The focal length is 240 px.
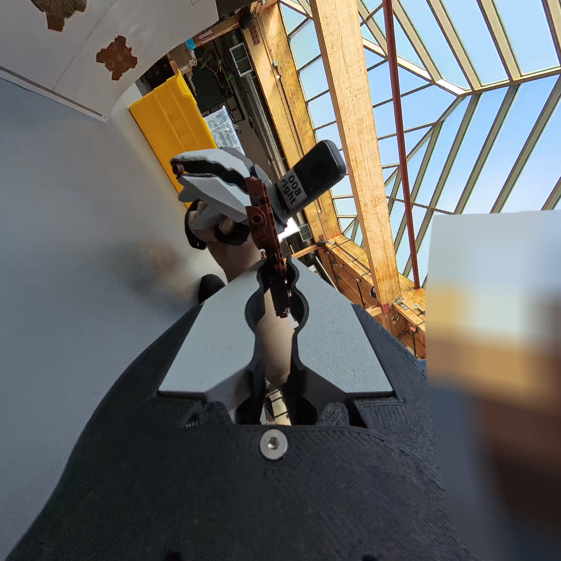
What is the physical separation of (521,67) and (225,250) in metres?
6.80

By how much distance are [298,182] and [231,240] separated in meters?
0.11

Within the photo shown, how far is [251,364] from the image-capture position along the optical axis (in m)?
0.07

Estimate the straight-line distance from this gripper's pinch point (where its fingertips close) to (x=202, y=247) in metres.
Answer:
0.17

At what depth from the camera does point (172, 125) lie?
401mm

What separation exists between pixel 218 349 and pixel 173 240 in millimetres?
283

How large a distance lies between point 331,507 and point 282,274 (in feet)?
0.31

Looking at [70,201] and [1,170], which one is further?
[70,201]

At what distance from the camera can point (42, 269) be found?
124mm

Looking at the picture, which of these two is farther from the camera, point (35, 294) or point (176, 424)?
point (35, 294)

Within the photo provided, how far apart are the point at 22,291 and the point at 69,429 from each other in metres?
0.07

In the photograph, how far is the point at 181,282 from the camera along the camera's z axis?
0.29 metres

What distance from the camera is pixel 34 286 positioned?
0.383 ft

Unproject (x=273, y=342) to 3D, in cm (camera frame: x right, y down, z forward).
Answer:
(-1.3, 10.8, 40.8)

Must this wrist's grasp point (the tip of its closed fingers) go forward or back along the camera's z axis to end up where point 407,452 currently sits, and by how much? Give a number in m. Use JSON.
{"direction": "back", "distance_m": 0.104}

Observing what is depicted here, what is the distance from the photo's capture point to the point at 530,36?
367.9 centimetres

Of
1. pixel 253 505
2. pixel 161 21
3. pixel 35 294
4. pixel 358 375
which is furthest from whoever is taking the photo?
pixel 161 21

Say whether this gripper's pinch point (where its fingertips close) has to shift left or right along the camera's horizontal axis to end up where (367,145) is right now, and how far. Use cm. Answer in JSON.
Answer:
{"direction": "right", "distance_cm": 156.9}

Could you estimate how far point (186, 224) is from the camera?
27.3 cm

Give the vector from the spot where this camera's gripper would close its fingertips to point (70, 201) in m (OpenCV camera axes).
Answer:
(-0.148, -0.041, 0.014)

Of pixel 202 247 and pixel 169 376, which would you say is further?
pixel 202 247

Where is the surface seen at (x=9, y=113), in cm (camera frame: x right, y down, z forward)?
(-17.2, -10.6, 14.9)

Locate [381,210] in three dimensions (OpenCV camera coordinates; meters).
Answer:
(2.069, -1.444, 4.838)

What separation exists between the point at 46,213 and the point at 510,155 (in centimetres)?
665.4

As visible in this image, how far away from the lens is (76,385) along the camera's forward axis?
11.5cm

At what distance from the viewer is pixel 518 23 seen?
143.57 inches

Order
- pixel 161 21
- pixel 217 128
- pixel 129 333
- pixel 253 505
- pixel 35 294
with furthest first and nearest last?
pixel 217 128
pixel 161 21
pixel 129 333
pixel 35 294
pixel 253 505
